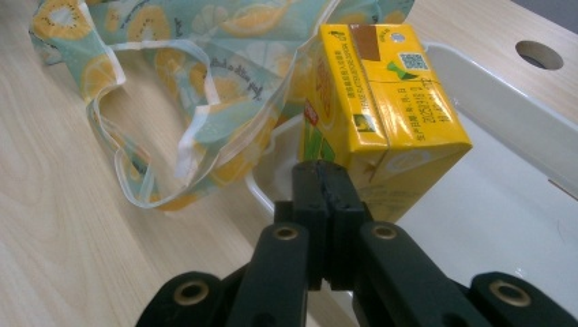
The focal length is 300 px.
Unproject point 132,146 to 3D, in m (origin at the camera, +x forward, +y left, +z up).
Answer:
(0.192, 0.101, 0.012)

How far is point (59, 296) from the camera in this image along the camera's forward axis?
0.158 meters

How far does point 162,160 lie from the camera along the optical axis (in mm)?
208

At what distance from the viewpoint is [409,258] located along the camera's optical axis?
0.062 m

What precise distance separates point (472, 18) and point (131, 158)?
39.4 centimetres

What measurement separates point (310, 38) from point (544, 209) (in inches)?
8.14

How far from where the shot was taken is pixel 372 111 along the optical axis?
0.103 meters

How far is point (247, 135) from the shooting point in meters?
0.144

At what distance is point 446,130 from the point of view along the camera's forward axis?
0.342ft

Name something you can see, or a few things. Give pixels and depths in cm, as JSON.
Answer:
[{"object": "yellow carton", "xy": [381, 102], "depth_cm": 11.0}]

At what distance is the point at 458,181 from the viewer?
0.219 meters

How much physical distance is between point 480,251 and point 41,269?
0.871ft

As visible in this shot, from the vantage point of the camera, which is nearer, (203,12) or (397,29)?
(397,29)

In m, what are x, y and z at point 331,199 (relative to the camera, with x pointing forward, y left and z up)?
(0.081, -0.012, -0.010)

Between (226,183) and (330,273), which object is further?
(226,183)

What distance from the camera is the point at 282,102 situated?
15.8 cm

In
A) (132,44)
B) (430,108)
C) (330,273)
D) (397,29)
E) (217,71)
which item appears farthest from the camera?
(132,44)

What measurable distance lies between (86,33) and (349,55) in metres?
0.204
